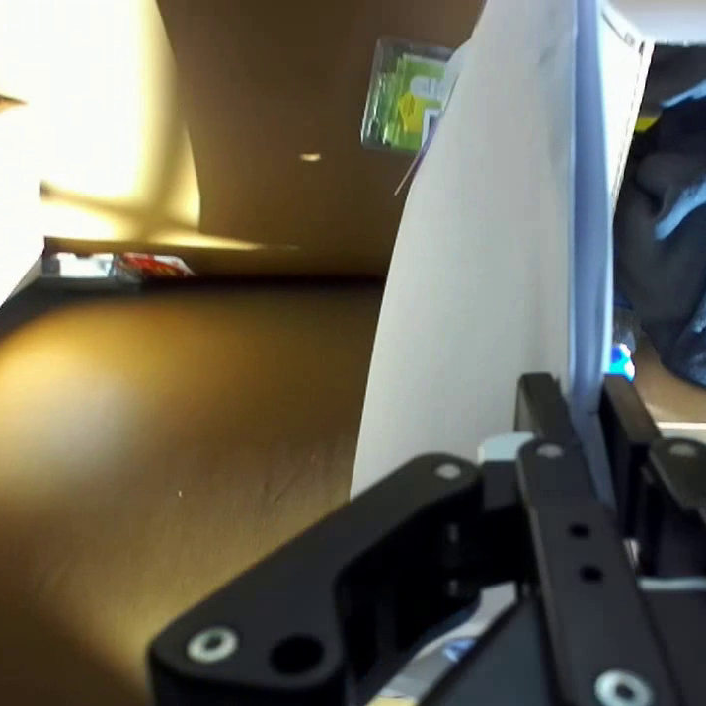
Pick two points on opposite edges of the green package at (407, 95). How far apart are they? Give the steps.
Actual size: about 9.4 cm
Edges: (397, 150), (417, 43)
Size in pixels = sqrt((417 - 397)^2 + (150 - 43)^2) = 109 px
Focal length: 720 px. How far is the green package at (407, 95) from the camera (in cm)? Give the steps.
Distance = focal length * actual size / size in pixels = 720 * 9.4 / 109 = 62.1 cm
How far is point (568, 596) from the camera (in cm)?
8.5
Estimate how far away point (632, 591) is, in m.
0.087
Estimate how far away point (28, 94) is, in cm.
62.5
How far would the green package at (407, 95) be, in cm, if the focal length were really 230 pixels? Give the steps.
Distance = focal length * actual size / size in pixels = 230 * 9.4 / 109 = 19.8 cm
